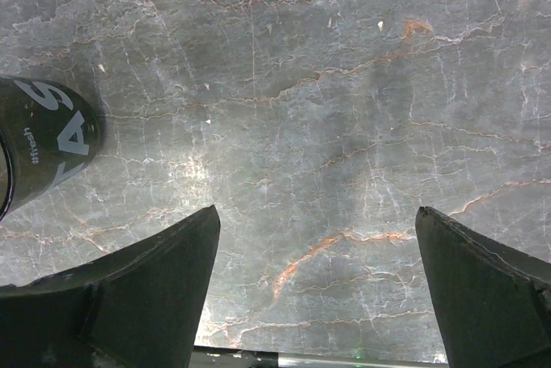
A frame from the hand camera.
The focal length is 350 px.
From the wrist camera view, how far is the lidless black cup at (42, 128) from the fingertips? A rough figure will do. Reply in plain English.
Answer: The fingertips are 0.15 m from the lidless black cup at (42, 128).
